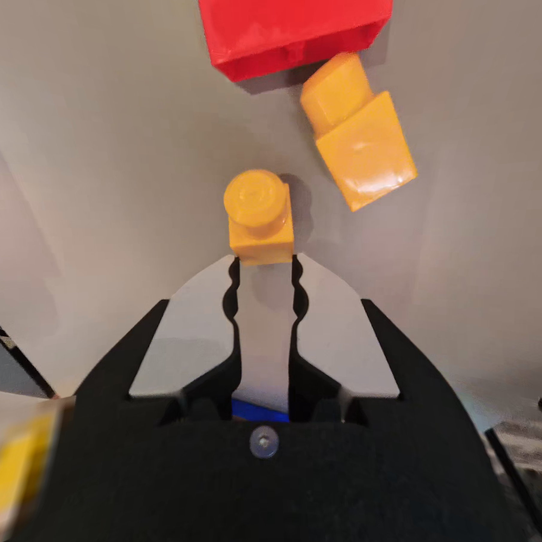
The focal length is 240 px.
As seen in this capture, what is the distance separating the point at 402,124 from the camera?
124mm

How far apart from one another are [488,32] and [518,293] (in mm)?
163

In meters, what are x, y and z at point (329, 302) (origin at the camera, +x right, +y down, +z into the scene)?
(0.022, 0.012, 0.092)

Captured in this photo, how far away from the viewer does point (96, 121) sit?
13.6 centimetres

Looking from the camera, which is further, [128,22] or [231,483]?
[128,22]

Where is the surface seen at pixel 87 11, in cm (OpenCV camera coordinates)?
(-8.4, -11.8, 11.0)

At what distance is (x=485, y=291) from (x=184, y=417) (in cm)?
21.3

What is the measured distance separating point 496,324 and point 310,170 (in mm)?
196

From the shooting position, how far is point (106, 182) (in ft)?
0.513

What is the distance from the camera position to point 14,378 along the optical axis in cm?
33.7

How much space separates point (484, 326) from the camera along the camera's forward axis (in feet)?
0.648

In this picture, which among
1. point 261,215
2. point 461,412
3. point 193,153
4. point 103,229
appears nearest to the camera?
point 461,412

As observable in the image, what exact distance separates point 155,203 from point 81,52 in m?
0.077

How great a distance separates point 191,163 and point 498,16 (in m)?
0.152

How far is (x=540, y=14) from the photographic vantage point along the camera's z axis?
0.325 feet

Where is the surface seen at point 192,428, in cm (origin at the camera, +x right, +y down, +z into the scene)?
(-1.7, 3.3, 5.0)

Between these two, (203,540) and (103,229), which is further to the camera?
(103,229)

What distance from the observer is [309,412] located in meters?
0.288

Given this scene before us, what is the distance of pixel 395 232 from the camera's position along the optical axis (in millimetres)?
158

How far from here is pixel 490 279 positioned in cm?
17.1

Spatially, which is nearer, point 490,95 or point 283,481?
point 283,481

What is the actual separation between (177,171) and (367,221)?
0.404 ft

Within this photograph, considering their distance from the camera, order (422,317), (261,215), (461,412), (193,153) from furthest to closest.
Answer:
(422,317) → (193,153) → (261,215) → (461,412)
